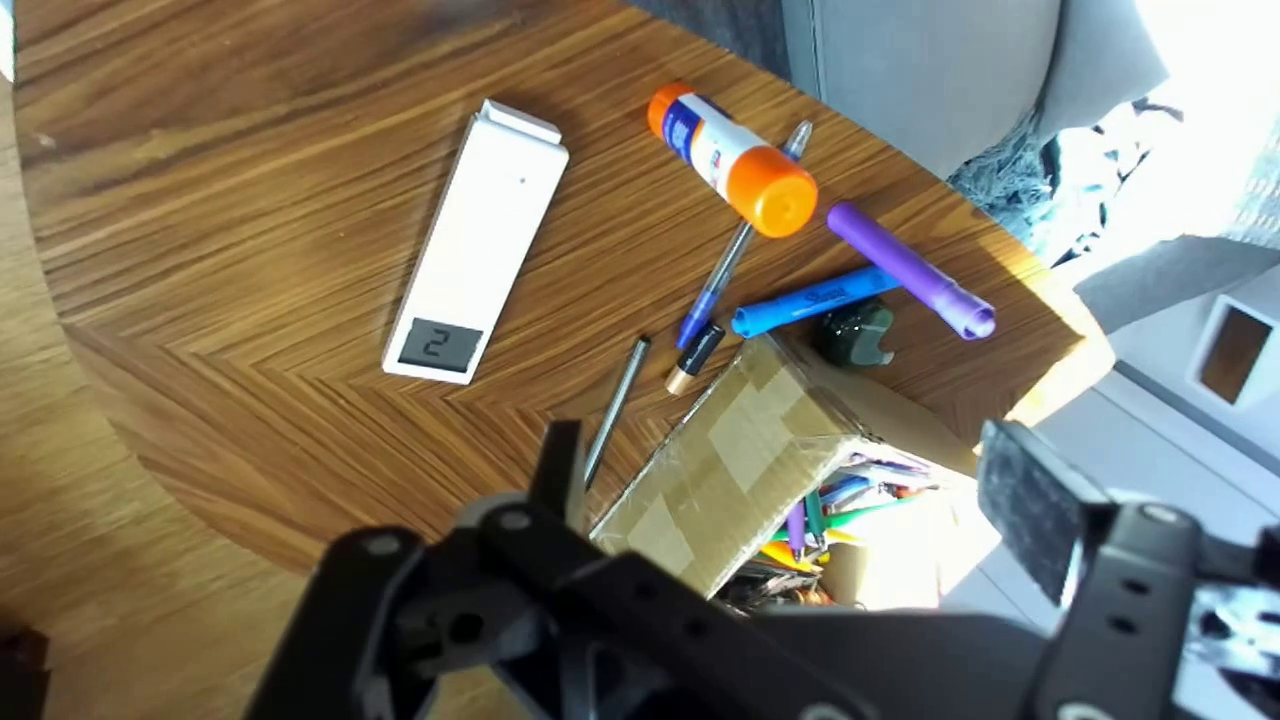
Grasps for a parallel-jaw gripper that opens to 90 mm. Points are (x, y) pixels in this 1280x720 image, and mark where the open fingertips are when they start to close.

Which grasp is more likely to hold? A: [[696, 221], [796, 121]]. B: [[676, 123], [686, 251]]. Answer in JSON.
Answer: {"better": "A", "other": "misses"}

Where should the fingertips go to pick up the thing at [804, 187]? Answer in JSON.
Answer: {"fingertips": [[707, 223], [786, 120]]}

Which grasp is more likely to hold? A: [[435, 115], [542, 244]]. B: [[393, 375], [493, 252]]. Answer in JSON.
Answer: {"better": "A", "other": "finger_hits_object"}

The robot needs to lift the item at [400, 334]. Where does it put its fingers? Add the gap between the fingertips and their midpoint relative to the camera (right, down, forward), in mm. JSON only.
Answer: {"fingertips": [[395, 234], [530, 268]], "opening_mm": 66, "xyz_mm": [-83, -53, 343]}

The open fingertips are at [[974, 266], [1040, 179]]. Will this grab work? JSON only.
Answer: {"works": false, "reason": "misses"}

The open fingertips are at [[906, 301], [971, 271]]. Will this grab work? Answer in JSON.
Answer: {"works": true}

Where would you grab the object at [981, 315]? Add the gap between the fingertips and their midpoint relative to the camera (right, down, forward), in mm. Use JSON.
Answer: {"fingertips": [[925, 327], [943, 256]], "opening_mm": 45, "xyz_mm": [150, -37, 381]}

